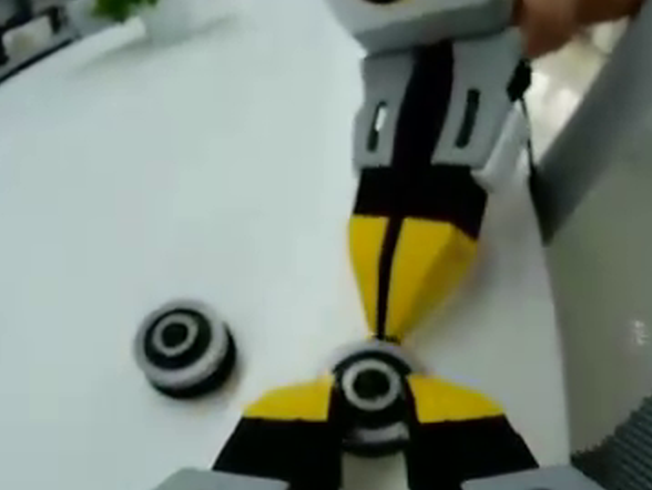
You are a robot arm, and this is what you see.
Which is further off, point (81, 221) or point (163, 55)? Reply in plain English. Point (163, 55) lies farther out.
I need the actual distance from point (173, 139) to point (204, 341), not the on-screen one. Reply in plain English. Roughly 9.1 in.
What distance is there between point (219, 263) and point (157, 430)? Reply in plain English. That's roughly 3.8 in.
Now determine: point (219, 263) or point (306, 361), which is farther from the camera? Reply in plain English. Point (219, 263) is more distant.
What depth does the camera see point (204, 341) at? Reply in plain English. The camera is 5.8 in from point (204, 341).
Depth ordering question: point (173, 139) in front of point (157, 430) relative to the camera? no
